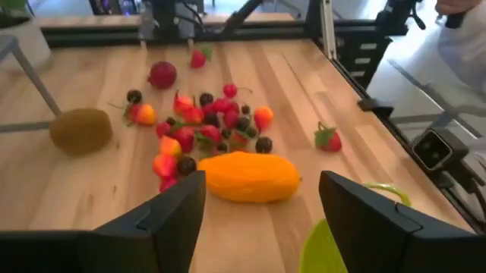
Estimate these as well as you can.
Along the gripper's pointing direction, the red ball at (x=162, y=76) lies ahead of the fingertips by 14 in.
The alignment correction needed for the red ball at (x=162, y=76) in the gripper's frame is 6 in left and 0 in up.
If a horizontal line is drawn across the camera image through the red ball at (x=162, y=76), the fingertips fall below it.
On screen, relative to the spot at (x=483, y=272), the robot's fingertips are higher.
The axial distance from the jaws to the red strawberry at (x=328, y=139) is 9 in.
